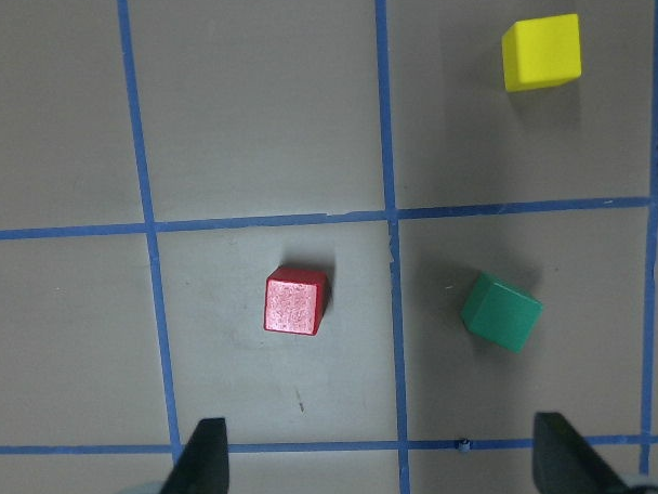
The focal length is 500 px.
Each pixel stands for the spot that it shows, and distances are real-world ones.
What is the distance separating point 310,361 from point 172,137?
26.1 centimetres

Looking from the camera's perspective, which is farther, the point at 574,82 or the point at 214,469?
the point at 574,82

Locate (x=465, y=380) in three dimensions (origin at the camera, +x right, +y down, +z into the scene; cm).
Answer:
(13.8, 13.4, 50.3)

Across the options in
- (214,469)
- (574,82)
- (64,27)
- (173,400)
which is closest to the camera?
(214,469)

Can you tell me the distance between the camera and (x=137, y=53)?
479 millimetres

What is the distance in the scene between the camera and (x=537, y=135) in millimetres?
459

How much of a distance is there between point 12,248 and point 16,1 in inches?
9.52

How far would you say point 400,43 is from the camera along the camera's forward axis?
45.7 cm

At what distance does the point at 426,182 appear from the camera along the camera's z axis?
47.5 cm

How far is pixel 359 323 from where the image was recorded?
19.83 inches

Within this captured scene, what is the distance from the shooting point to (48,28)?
48.3 cm

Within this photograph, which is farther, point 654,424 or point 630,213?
point 654,424

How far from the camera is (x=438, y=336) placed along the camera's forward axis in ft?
1.634

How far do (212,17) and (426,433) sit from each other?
18.05 inches

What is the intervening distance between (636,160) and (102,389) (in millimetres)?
580

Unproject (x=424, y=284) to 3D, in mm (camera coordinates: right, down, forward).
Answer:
(94, 37, 491)

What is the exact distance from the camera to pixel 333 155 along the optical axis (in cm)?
47.8

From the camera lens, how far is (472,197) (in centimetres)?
47.3

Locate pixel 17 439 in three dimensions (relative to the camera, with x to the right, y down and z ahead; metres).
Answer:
(-0.345, 0.213, 0.560)

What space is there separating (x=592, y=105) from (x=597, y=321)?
0.668 feet

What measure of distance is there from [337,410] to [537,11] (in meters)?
0.425

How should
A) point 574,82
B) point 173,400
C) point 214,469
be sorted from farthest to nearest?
point 173,400
point 574,82
point 214,469

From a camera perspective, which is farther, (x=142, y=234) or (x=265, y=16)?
(x=142, y=234)
